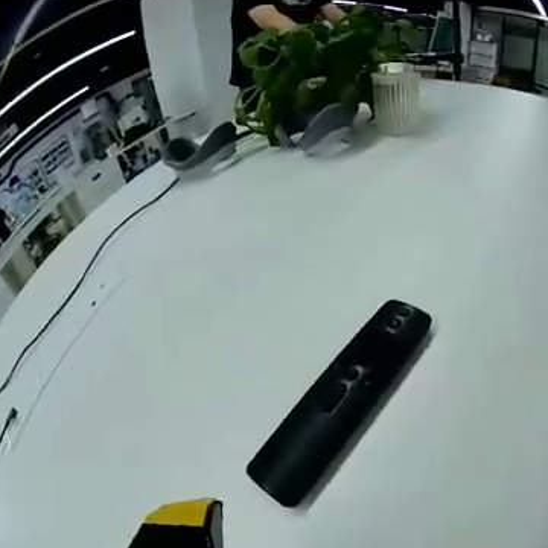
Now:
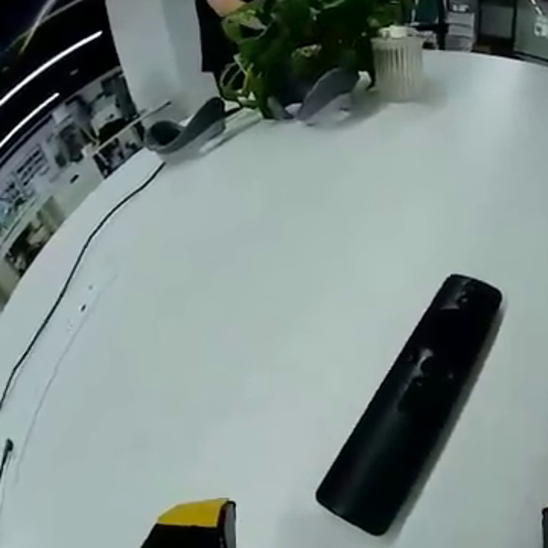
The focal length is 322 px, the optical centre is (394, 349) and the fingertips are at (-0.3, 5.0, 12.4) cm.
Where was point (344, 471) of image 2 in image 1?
[275, 455]
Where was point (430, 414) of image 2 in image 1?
[348, 417]
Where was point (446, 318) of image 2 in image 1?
[377, 338]
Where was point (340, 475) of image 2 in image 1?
[271, 458]
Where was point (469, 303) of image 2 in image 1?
[401, 326]
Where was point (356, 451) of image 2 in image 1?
[286, 440]
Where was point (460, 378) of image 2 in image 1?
[381, 389]
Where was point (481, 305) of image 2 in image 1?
[412, 328]
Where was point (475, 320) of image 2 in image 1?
[406, 341]
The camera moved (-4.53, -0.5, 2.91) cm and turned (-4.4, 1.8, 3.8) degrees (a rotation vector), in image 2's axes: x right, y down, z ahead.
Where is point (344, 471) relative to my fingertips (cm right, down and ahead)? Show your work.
In image 1: (275, 455)
Lens distortion: too large to triangulate
Depth by eye ≈ 13.8 cm
Right of the camera ≈ -2.3 cm
Down from the camera ≈ 5.5 cm
Offset = (right, down, depth) - fingertips = (-2.3, 5.5, 13.8) - (-0.3, 5.0, 12.4) = (-2.0, 0.5, 1.4) cm
Between the fingers? maybe
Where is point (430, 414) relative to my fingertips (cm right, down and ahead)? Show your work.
In image 1: (348, 417)
Lens distortion: small
With the camera's turn undone = (348, 417) rotated by (4.4, -1.8, -3.8) degrees = (342, 395)
Disparity in x = 342 - 430 = -88 px
Pixels from centre = 342 - 394 = -52 px
Depth = (focal length * move right - pixels from centre * move ahead) / disparity = (322 * (-4.53) - (-52) * 2.91) / (-88) = (-1458.66 - (-151.32)) / (-88) = -1307.34 / (-88) = 14.9 cm
Right of the camera = (x - centre x) * depth / focal length = (430 - 394) * 14.9 / 322 = 1.7 cm
Down from the camera = (y - centre y) * depth / focal length = (414 - 349) * 14.9 / 322 = 3.0 cm
Offset = (right, down, depth) - fingertips = (1.7, 3.0, 14.9) - (-0.3, 5.0, 12.4) = (2.0, -2.0, 2.5) cm
Between the fingers? no
